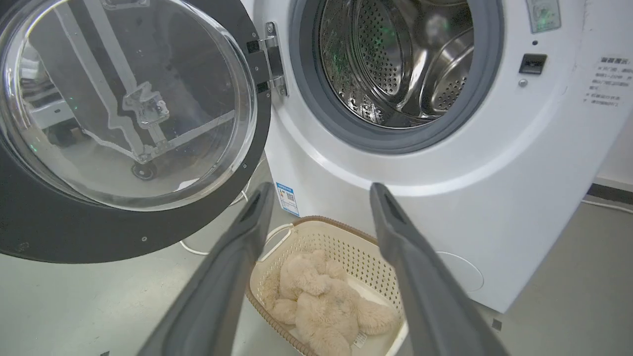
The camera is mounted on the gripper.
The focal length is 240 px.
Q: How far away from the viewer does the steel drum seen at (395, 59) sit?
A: It's 70.3 centimetres away.
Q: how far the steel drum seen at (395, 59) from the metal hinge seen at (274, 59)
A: 39.3 centimetres or so.
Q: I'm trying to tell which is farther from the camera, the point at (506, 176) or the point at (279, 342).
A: The point at (279, 342) sits farther back.
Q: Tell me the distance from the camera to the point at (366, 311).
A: I'd estimate 46.1 centimetres.
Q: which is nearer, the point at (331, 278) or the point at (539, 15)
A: Going with the point at (539, 15).
